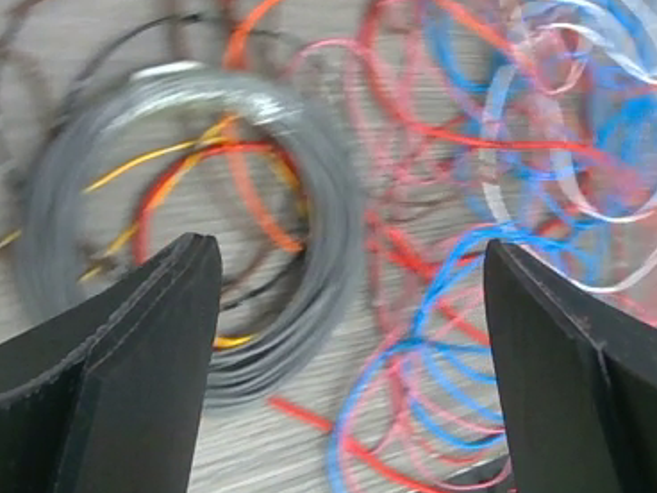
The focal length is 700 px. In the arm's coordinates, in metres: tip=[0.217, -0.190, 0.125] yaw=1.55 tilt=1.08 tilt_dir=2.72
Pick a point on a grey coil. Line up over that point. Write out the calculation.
Grey coil: at (247, 372)
Spot straight below the gripper: (157, 240)
Gap right in the picture ~ 0.029 m
Gap up in the picture ~ -0.046 m
Picture right, in the arm's axes = (cos(yaw), sin(yaw)) = (cos(1.55), sin(1.55)) = (0.021, 1.000)
Picture up, in the arm's axes = (-sin(yaw), cos(yaw)) = (-1.000, 0.021)
Move = gap right * picture right + gap up * picture up = 0.029 * (0.021, 1.000) + (-0.046) * (-1.000, 0.021) = (0.047, 0.028) m
Goal = tip + move = (0.217, -0.190) + (0.047, 0.028) = (0.264, -0.162) m
Length of the move = sqrt(0.047**2 + 0.028**2) = 0.055 m
Lined up before the move (within 0.02 m)? 0.055 >= 0.02, so no
